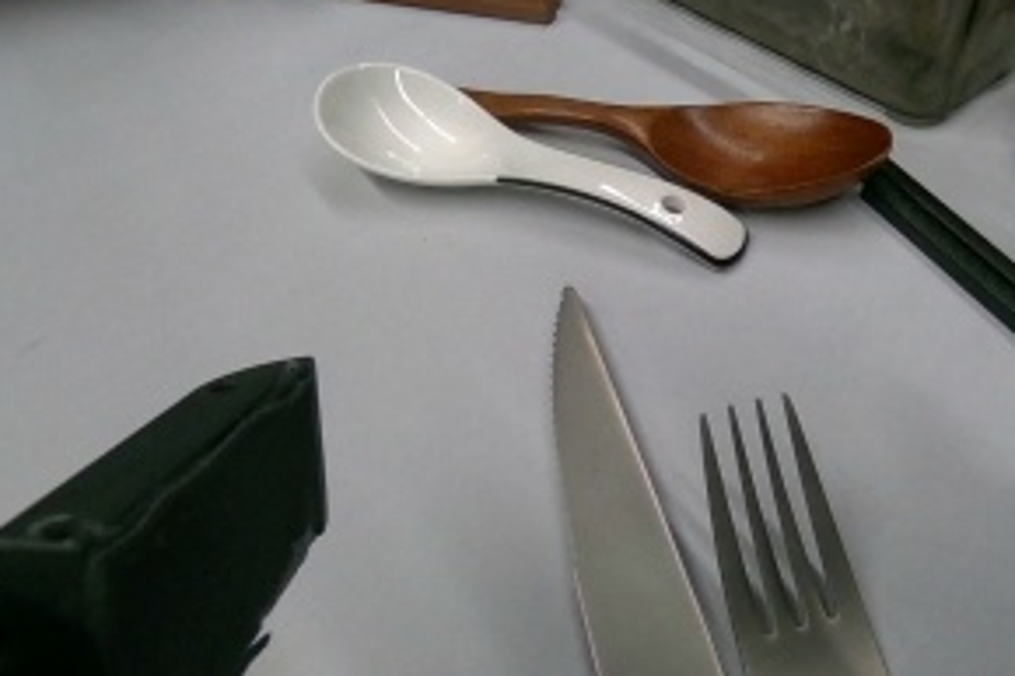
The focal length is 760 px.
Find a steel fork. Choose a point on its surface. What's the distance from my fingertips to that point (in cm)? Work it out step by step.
Where the fingertips would meet: pixel (668, 370), depth: about 11.2 cm
Steel fork: pixel (803, 628), depth: about 13.4 cm
Forward = object depth - fingertip depth = 13.4 - 11.2 = 2.2 cm
Right of the fingertips: about 2.5 cm
Down from the fingertips: about 4.7 cm
Distance = sqrt(forward^2 + right^2 + down^2) = sqrt(2.2^2 + 2.5^2 + 4.7^2) = 5.8 cm
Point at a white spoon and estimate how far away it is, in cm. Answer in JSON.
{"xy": [404, 124], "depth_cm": 22.9}
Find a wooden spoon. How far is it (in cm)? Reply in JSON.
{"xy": [764, 155], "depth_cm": 20.0}
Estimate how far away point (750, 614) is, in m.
0.136
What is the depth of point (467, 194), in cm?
22.3
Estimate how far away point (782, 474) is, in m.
0.155
